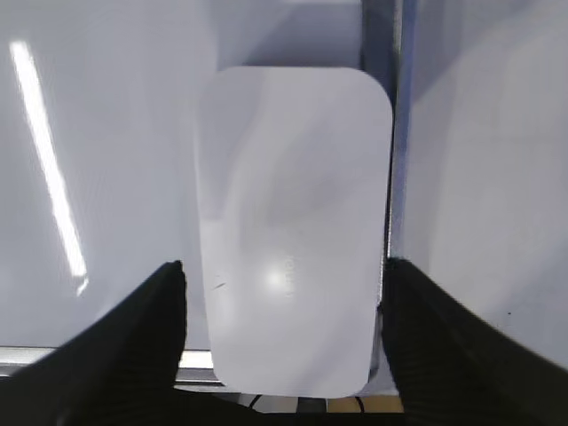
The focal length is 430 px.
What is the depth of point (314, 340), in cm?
16.9
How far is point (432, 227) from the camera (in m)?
0.189
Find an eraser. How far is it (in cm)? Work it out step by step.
Location: (293, 223)
Opposite edges: (199, 226), (383, 235)
Apparent size = √((383 - 199)² + (235 - 226)²) = 184 px
Physical size ≈ 6.5 cm
Depth = focal length · physical size / apparent size = 430 · 6.5 / 184 = 15.2 cm
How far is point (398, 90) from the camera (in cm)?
16.3
